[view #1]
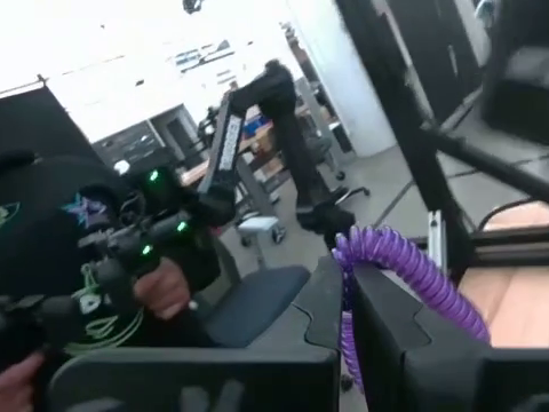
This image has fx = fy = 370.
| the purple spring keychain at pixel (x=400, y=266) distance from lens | 11 centimeters |
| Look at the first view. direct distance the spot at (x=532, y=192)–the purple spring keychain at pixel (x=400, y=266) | 41 centimeters |
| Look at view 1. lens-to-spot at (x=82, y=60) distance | 379 centimeters |
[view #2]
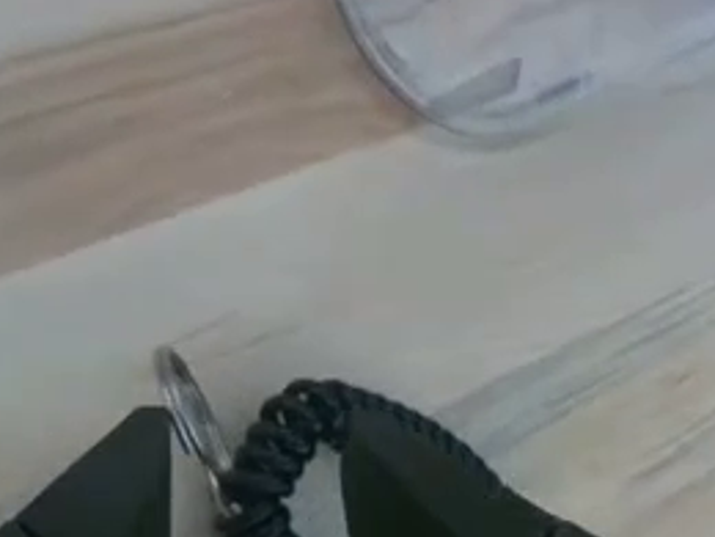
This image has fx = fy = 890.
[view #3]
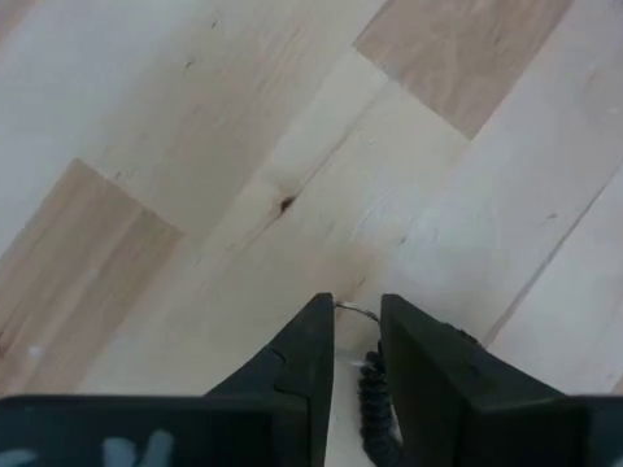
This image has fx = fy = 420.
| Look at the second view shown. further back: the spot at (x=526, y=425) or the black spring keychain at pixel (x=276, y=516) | The spot at (x=526, y=425) |
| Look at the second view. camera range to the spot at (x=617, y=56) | 19 centimeters |
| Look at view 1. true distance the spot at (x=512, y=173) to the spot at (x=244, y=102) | 44 centimeters |
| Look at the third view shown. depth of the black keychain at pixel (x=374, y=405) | 12 centimeters |
